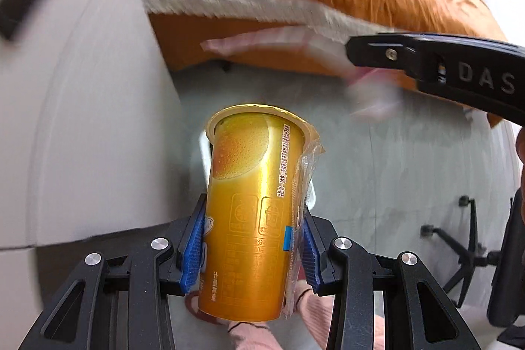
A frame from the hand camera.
<question>Could you tell me whether the orange cup at pixel (x=254, y=214) would fit into a gap 1 inch wide?</question>
<answer>No.</answer>
<question>What depth would a depth sensor at the camera report for the orange cup at pixel (x=254, y=214)? Tell me briefly.</question>
<answer>The orange cup at pixel (x=254, y=214) lies at roughly 3.4 inches from the camera.</answer>
